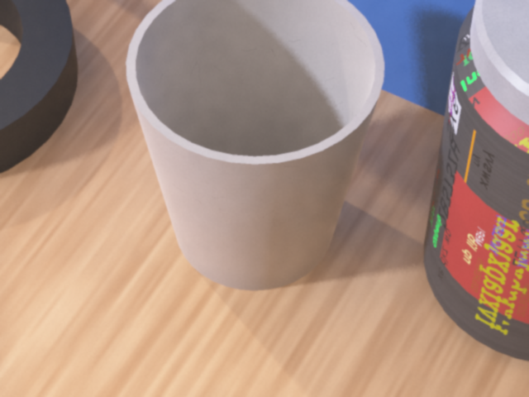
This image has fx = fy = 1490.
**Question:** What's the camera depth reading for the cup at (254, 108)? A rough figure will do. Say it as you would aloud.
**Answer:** fifty-five centimetres

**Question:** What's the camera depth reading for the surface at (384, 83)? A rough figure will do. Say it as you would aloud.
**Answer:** fifty-nine centimetres

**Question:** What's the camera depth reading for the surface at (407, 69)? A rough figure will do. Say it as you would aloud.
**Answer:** fifty-eight centimetres

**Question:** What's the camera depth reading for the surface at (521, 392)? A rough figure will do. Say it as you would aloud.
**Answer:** fifty-one centimetres

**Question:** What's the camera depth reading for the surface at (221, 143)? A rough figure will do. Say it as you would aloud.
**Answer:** fifty-six centimetres

